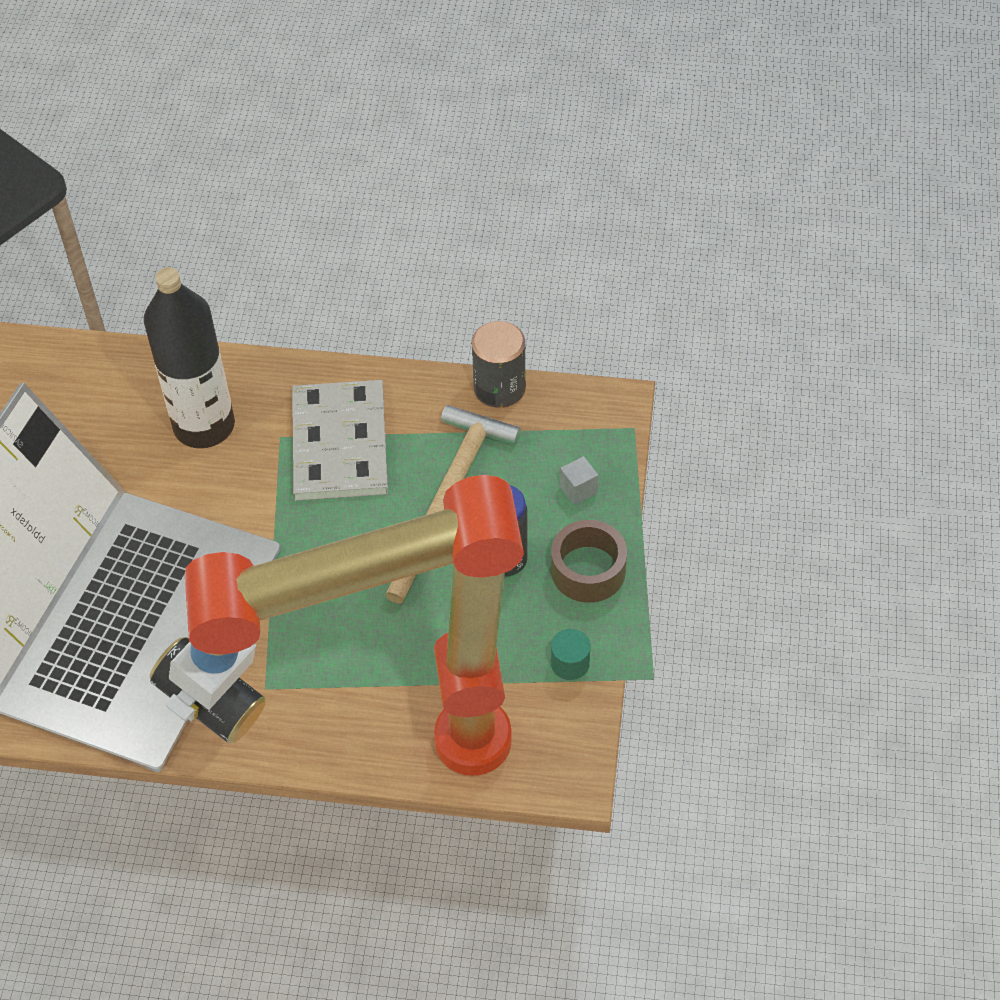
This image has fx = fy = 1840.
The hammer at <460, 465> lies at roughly 2.51 m from the camera.
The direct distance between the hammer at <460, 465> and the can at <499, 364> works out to 0.15 m.
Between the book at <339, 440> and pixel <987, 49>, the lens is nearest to the book at <339, 440>.
